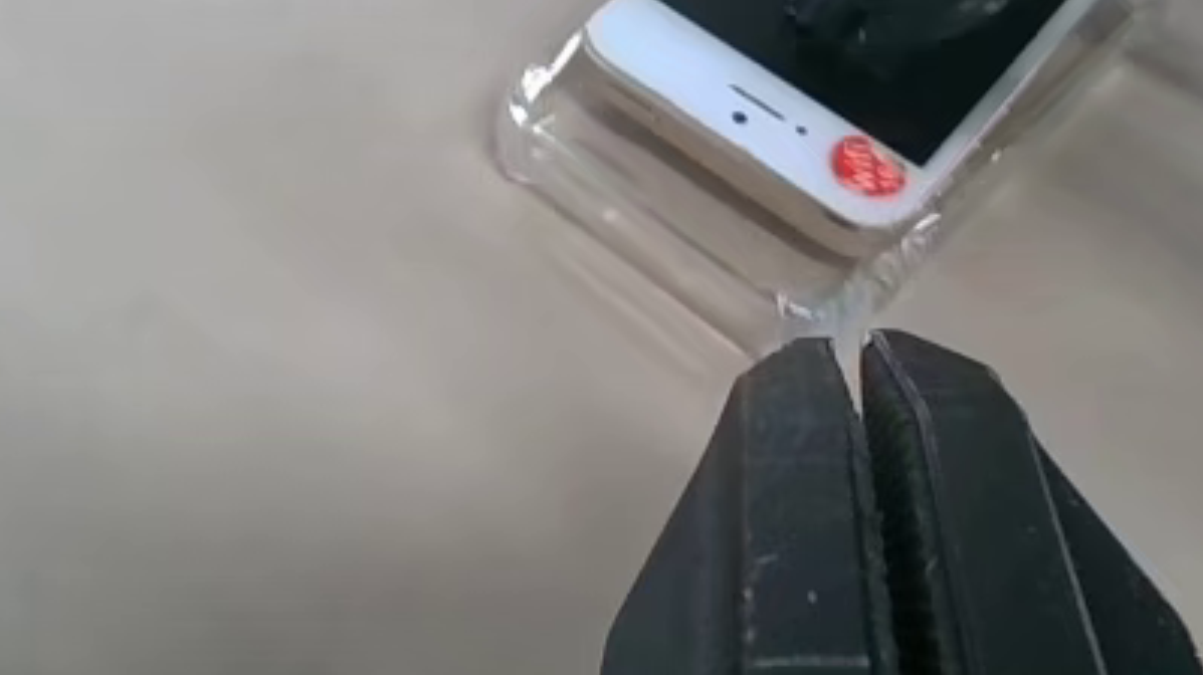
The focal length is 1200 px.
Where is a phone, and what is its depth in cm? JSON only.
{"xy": [779, 103], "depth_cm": 16.7}
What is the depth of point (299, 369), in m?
0.14
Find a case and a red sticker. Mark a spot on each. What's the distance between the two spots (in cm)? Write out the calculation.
Case: at (661, 224), depth ≈ 16.4 cm
Red sticker: at (869, 167), depth ≈ 16.4 cm
Gap across the image ≈ 3.0 cm
Depth gap = 16.4 - 16.4 = 0.0 cm
Total distance = √(gap across the image² + depth gap²) = √(3.0² + 0.0²) = 3.0 cm
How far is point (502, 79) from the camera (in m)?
0.17
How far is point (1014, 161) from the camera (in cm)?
18.3
